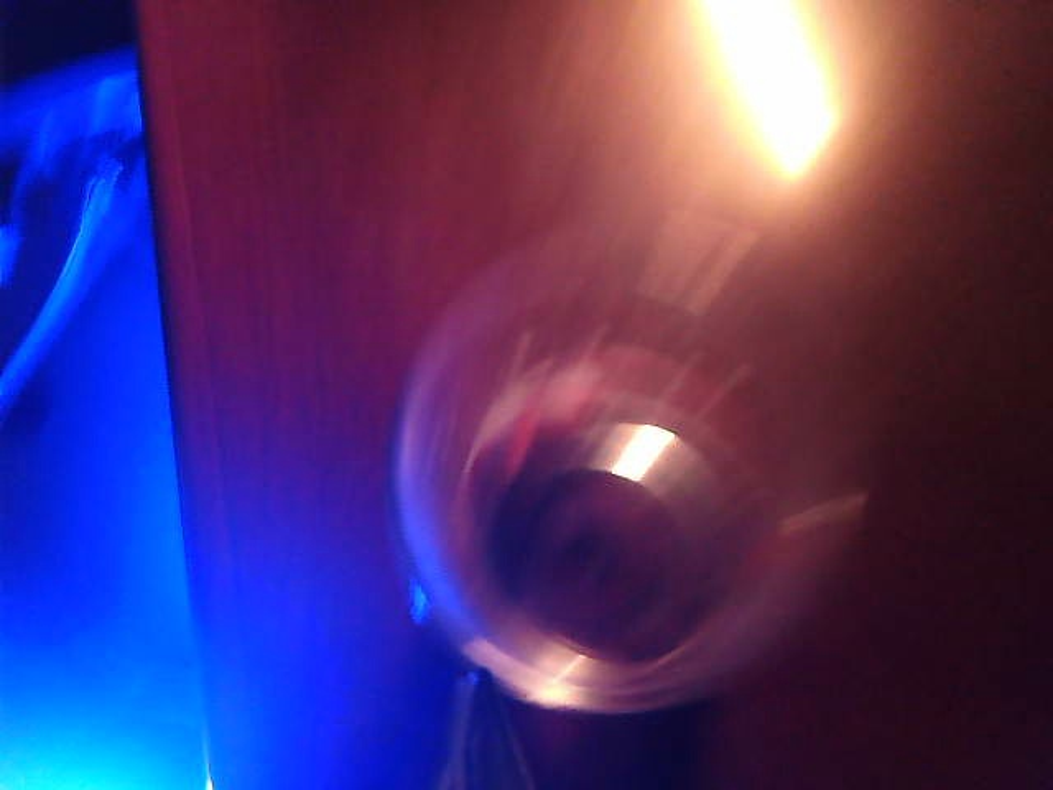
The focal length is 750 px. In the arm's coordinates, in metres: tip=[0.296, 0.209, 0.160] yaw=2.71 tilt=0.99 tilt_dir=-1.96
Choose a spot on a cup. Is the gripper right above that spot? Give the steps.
Cup: at (599, 543)
Spot straight below the gripper: (526, 715)
Gap right in the image: about 0.019 m
Gap up in the image: about 0.045 m
Image right, in the arm's axes = (cos(yaw), sin(yaw)) = (cos(2.71), sin(2.71)) = (-0.908, 0.418)
Image up, in the arm's axes = (-sin(yaw), cos(yaw)) = (-0.418, -0.908)
Move = gap right * image right + gap up * image up = 0.019 * (-0.908, 0.418) + 0.045 * (-0.418, -0.908) = (-0.036, -0.033) m
Goal = tip + move = (0.296, 0.209) + (-0.036, -0.033) = (0.260, 0.176) m
Distance to move = sqrt((-0.036)^2 + (-0.033)^2) = 0.049 m
Lined up (within 0.02 m)? 0.049 >= 0.02, so no
